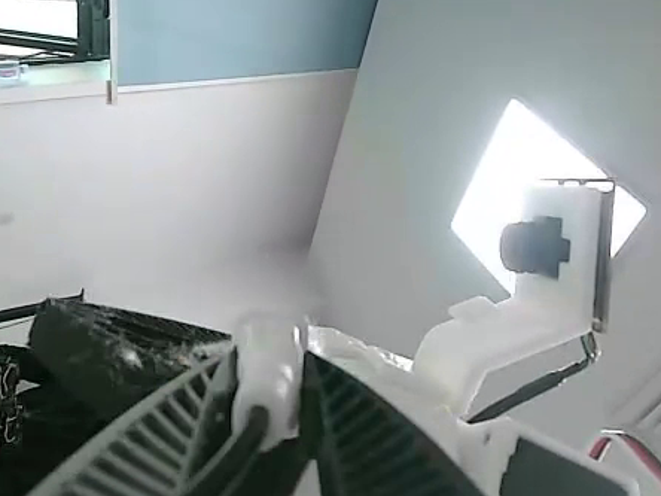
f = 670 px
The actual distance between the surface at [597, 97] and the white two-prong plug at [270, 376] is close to 1.94m.
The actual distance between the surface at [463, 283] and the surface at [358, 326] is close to 0.87m.
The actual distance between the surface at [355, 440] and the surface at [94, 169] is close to 2.64m.
